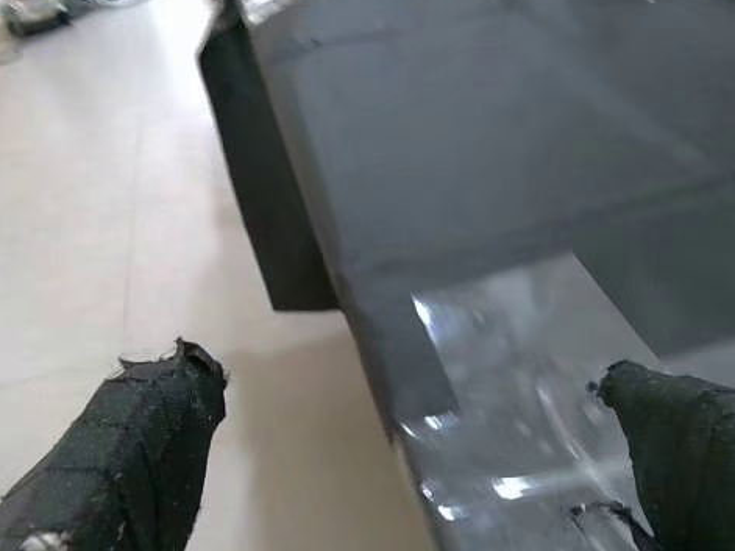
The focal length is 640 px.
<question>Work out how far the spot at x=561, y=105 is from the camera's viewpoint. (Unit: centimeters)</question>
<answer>Roughly 28.8 cm.</answer>
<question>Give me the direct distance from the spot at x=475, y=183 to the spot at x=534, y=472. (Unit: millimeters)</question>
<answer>Roughly 131 mm.</answer>
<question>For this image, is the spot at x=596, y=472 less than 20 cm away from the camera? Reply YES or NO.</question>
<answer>YES.</answer>
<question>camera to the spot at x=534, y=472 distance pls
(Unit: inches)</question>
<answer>Roughly 5.7 in.</answer>
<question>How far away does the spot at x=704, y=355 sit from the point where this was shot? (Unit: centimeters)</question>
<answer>Roughly 16.6 cm.</answer>
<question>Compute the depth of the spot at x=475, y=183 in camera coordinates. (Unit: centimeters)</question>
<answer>Roughly 24.7 cm.</answer>
